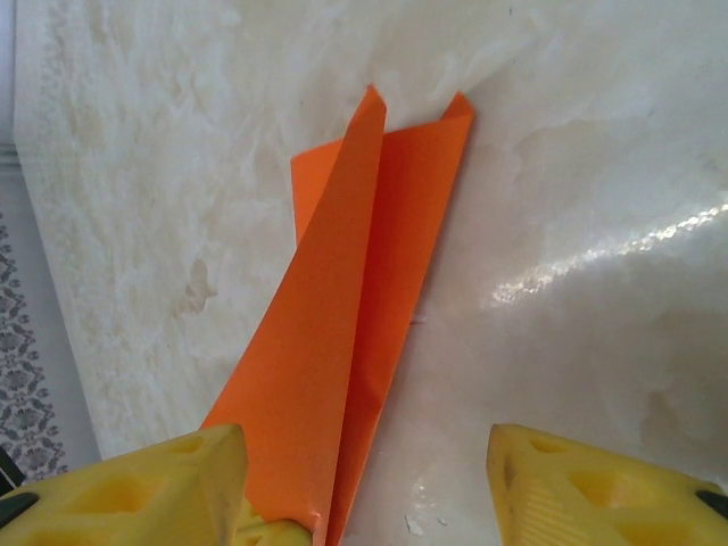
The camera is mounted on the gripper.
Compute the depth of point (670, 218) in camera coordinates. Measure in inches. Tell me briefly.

The depth of point (670, 218) is 3.5in.

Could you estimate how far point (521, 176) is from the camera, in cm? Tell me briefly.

The range from the camera to point (521, 176) is 10.9cm.

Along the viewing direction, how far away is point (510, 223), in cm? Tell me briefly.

The estimated depth of point (510, 223) from the camera is 11.4cm.

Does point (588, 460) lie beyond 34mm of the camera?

yep

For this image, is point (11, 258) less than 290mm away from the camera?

nope

